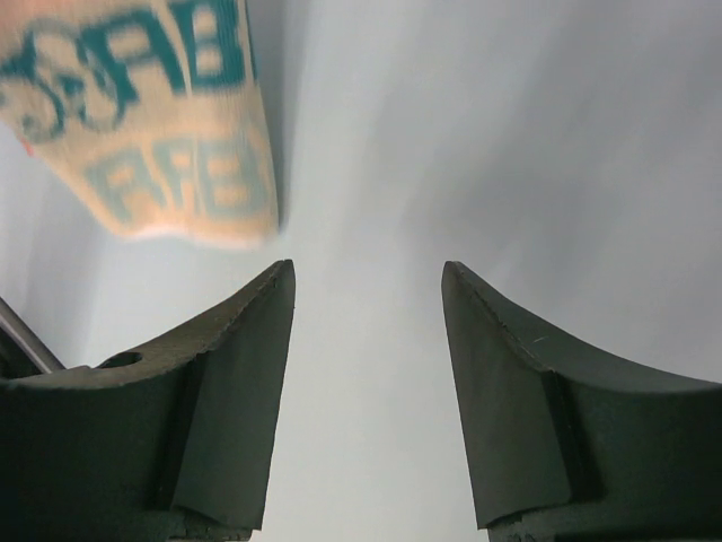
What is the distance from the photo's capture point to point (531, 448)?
0.075 meters

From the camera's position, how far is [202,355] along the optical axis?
3.03 inches

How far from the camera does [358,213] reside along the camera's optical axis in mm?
242

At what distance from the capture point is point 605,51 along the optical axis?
18.4cm

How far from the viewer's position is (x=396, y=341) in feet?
0.774

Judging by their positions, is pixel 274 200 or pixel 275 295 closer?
pixel 275 295

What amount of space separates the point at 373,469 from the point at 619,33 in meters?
0.244

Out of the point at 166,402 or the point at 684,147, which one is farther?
the point at 684,147

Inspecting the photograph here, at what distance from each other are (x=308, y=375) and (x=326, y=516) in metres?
0.088

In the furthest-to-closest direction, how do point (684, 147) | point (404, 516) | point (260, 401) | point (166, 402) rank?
point (404, 516), point (684, 147), point (260, 401), point (166, 402)

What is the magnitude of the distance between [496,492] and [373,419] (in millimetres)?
157

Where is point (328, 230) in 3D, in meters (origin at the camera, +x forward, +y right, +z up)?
(0.251, -0.025, 0.019)

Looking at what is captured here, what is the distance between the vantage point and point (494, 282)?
209mm

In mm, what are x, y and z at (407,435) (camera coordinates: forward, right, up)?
(235, 19, -93)

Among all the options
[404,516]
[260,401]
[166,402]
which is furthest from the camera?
[404,516]

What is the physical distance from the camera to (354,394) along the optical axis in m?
0.250

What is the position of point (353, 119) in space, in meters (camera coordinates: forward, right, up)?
(0.239, -0.011, 0.079)

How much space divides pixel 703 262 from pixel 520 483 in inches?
5.59

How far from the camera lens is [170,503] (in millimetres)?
67

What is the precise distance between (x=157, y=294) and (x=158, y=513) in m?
0.287

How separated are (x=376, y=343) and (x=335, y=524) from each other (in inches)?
4.63

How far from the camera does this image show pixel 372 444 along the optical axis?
24.5 centimetres

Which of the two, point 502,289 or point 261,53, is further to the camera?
point 261,53
